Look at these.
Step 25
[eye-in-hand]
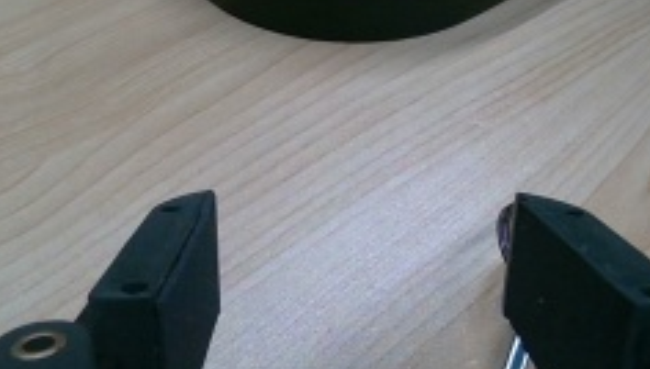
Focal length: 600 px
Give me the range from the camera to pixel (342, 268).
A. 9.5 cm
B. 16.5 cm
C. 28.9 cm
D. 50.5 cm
B
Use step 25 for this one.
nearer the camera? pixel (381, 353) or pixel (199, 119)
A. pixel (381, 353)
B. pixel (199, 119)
A
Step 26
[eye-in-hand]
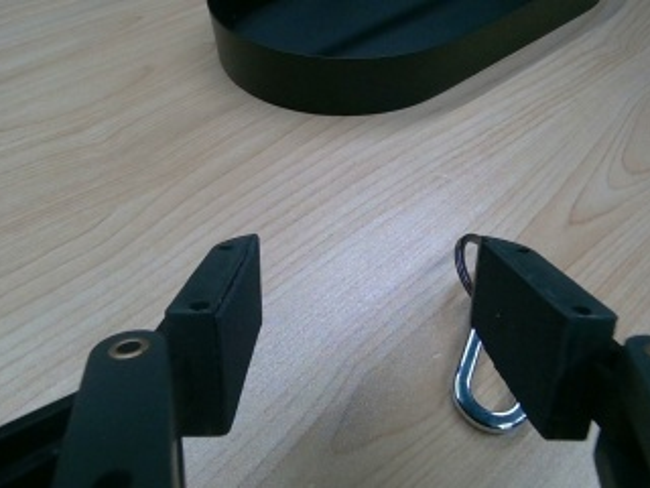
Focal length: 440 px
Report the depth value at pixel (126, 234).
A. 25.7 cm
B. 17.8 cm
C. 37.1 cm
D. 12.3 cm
B
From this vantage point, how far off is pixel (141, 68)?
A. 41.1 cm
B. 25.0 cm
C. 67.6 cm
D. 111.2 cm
B
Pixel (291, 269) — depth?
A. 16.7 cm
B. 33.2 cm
A
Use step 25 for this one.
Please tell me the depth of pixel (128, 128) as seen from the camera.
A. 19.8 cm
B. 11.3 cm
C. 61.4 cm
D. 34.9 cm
A
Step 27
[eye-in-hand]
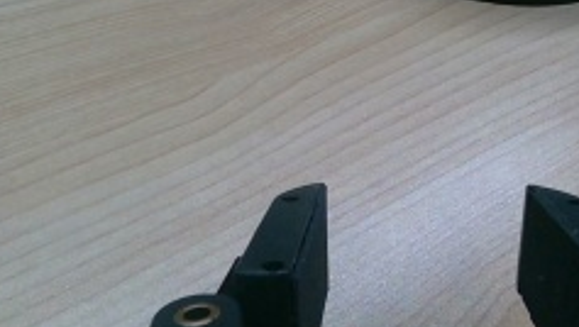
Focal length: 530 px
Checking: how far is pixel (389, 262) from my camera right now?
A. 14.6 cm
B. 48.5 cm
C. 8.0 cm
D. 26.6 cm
A
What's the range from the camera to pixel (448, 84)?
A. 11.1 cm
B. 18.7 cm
B
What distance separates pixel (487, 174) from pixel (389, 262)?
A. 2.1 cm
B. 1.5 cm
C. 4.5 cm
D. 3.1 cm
C
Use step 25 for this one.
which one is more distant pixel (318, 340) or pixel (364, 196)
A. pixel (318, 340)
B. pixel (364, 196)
B
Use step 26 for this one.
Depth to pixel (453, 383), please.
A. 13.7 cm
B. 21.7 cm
A
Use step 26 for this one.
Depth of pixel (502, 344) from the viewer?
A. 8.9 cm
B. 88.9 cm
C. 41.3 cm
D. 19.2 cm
A
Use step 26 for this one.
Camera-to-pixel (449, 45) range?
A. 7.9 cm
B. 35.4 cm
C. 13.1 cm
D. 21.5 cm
D
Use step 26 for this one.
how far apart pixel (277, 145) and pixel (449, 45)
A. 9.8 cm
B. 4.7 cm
A
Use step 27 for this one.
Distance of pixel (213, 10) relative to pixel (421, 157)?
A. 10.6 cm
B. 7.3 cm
A
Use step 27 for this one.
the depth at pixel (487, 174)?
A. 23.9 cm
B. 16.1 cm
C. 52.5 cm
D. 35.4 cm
B
